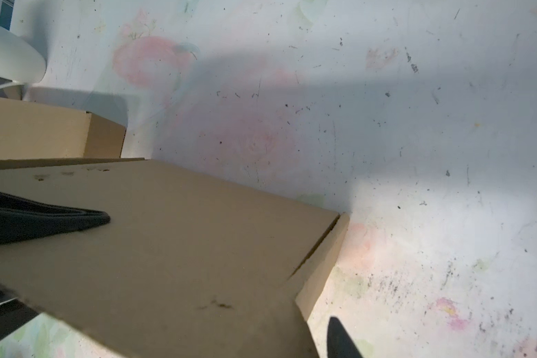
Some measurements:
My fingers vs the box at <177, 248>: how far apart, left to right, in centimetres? left by 5.9 centimetres
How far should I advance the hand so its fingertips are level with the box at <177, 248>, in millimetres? approx. 48 millimetres
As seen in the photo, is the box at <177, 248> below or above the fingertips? above
